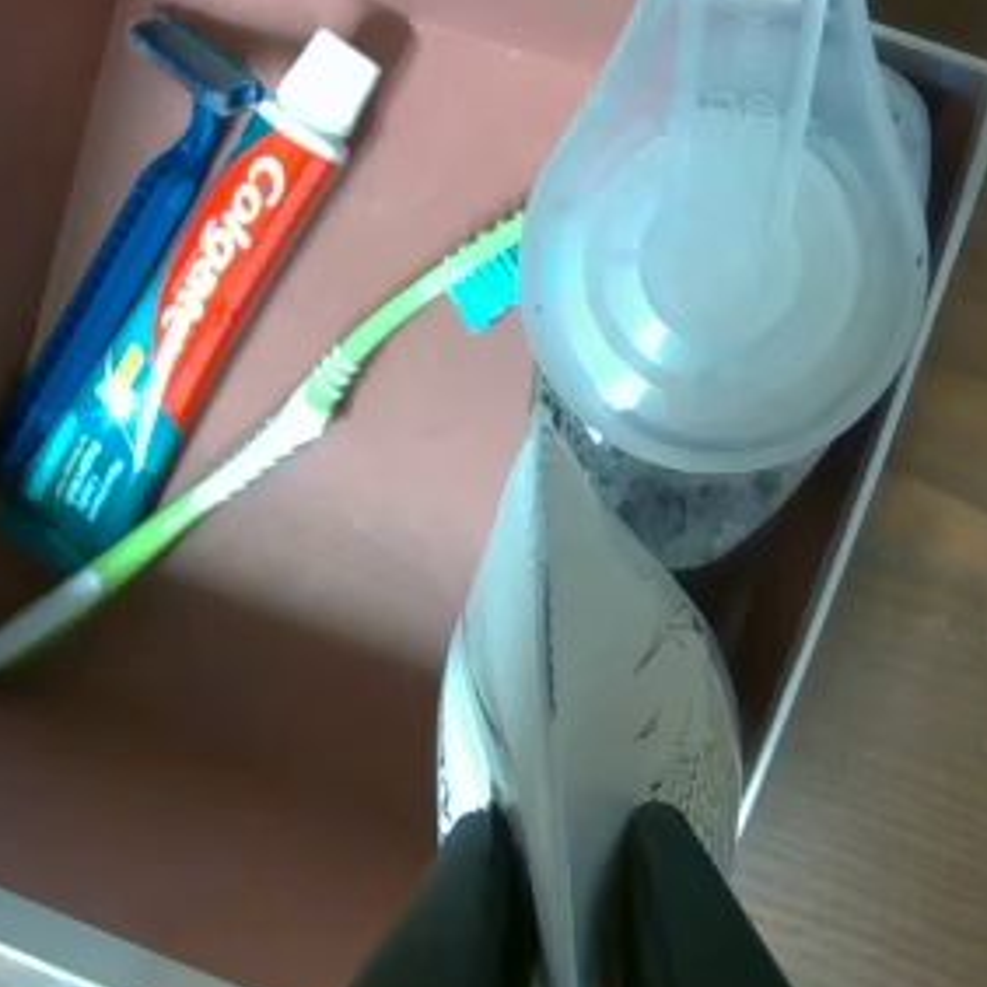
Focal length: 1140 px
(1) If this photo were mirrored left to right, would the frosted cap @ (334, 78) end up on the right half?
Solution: yes
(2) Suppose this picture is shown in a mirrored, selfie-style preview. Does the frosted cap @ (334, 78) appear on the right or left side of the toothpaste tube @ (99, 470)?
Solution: left
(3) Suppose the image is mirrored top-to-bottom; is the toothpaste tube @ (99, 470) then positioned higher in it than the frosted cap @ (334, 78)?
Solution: yes
